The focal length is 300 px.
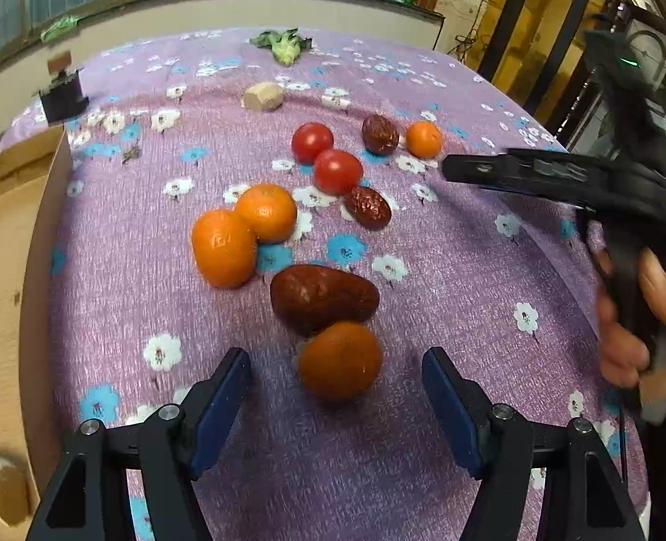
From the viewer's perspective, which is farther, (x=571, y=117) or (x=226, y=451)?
(x=571, y=117)

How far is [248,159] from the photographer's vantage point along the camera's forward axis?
20.1 centimetres

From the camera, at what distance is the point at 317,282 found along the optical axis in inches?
4.75

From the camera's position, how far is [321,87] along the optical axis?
11.77 inches

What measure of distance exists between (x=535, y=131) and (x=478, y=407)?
52.3 cm

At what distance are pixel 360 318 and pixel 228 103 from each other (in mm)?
242

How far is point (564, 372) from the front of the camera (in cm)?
14.3

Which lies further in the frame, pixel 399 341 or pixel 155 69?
pixel 155 69

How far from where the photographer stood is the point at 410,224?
18.9cm

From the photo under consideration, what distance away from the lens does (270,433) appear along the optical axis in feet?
0.347

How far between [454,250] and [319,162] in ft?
0.335

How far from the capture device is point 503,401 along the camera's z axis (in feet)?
0.421

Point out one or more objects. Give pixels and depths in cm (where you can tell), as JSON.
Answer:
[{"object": "big date", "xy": [324, 297], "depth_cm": 11.8}, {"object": "cardboard box", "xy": [6, 227]}, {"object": "leafy vegetable", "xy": [283, 45], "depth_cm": 34.6}, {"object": "pale chunk", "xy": [263, 96], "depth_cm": 22.4}, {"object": "small orange", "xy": [424, 138], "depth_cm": 22.6}, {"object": "red date", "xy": [368, 207], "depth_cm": 17.0}]

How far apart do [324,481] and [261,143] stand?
22.2 centimetres

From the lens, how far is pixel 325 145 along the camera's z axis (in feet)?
0.637

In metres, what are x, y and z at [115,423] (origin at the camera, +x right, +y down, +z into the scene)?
(-0.095, 0.066, 0.092)

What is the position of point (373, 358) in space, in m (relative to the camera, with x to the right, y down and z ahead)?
(0.015, 0.032, 0.106)

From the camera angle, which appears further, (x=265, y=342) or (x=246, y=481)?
(x=265, y=342)
